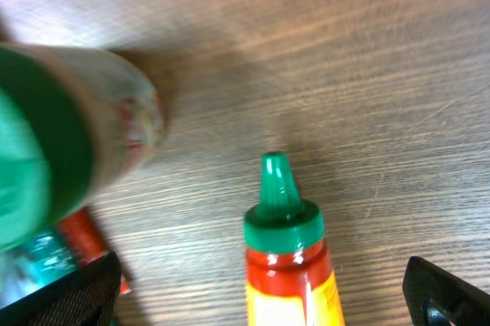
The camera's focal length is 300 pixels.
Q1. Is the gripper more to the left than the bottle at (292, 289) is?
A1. Yes.

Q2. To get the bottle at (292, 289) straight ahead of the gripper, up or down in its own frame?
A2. Down.

